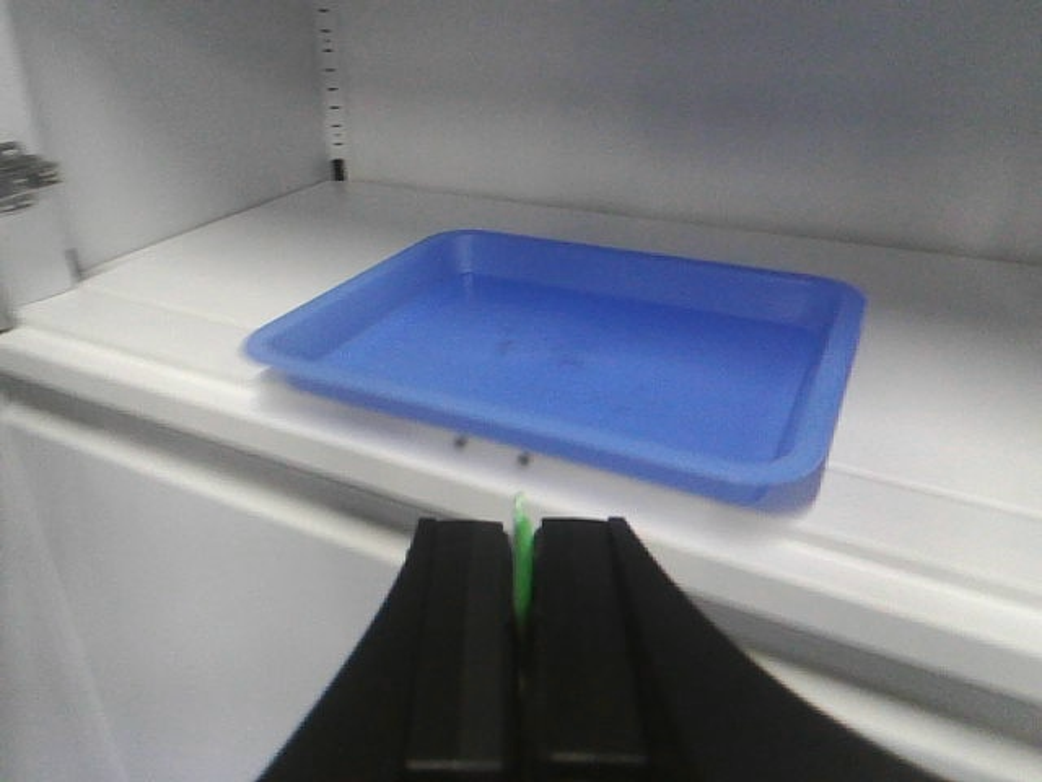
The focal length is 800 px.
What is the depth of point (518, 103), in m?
0.799
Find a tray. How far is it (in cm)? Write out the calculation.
Location: (692, 375)
Edge pixels: (278, 319), (840, 398)
Size in pixels = sqrt((840 - 278)^2 + (398 - 319)^2) = 568 px
True size: about 32.7 cm
Depth = focal length * true size / size in pixels = 800 * 32.7 / 568 = 46.1 cm
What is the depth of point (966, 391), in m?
0.463
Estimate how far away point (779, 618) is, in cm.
34.0
